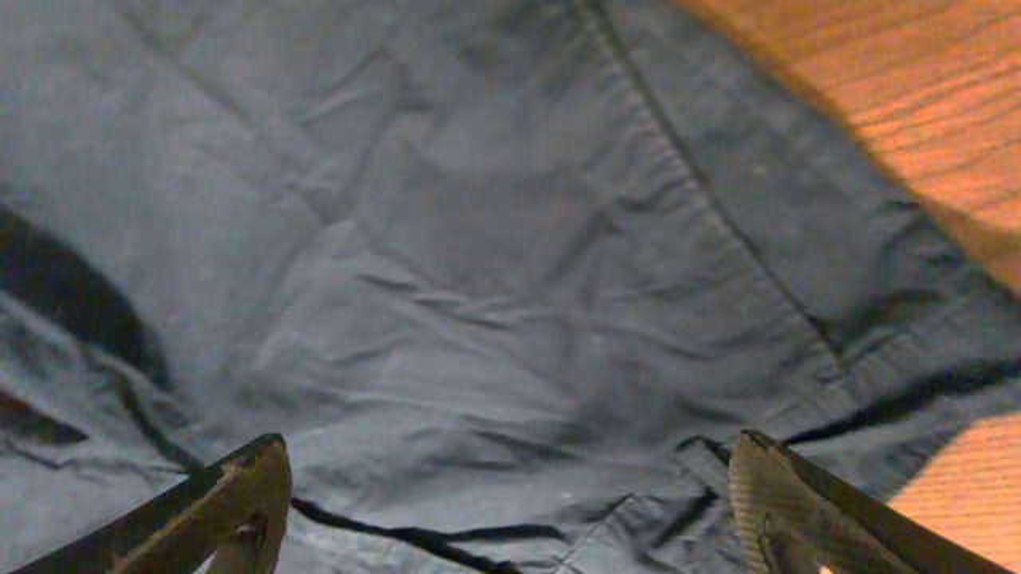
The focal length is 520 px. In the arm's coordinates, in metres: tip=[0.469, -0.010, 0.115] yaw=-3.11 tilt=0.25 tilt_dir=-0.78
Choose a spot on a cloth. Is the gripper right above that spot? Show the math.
Cloth: pixel (480, 246)
Where the gripper would land: (560, 297)
Error right in the image: about -0.033 m
Error up in the image: about 0.020 m
Image right, in the arm's axes = (cos(yaw), sin(yaw)) = (cos(-3.11), sin(-3.11)) = (-1.000, -0.032)
Image up, in the arm's axes = (-sin(yaw), cos(yaw)) = (0.032, -1.000)
Move = error right * image right + error up * image up = -0.033 * (-1.000, -0.032) + 0.020 * (0.032, -1.000) = (0.034, -0.019) m
New position = tip + move = (0.469, -0.010) + (0.034, -0.019) = (0.503, -0.029) m
Distance to move = sqrt(0.034^2 + (-0.019)^2) = 0.039 m
Lined up (within 0.02 m)? 0.039 >= 0.02, so no
